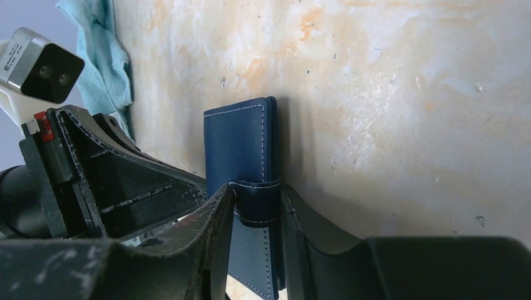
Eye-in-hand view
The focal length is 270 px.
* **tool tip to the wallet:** 2 centimetres
